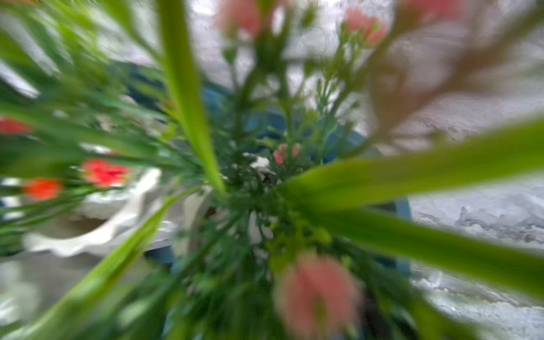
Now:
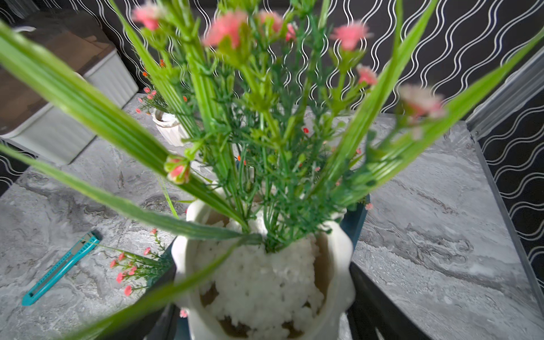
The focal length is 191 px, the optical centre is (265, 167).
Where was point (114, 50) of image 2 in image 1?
out of view
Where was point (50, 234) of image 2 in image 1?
out of view
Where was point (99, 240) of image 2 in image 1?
out of view
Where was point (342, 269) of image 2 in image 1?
moved
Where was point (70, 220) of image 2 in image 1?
out of view
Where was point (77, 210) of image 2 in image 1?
out of view
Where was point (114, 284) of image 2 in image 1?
out of view
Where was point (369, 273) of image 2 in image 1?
out of view
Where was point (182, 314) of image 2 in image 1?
moved
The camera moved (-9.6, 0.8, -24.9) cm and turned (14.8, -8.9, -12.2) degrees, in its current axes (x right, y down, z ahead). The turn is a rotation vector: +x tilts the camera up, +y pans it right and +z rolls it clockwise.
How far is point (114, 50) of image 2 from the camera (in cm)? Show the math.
In image 1: out of view, so can't triangulate
Depth ≈ 54.5 cm
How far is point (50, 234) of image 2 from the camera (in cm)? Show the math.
In image 1: out of view, so can't triangulate
Depth ≈ 41.0 cm
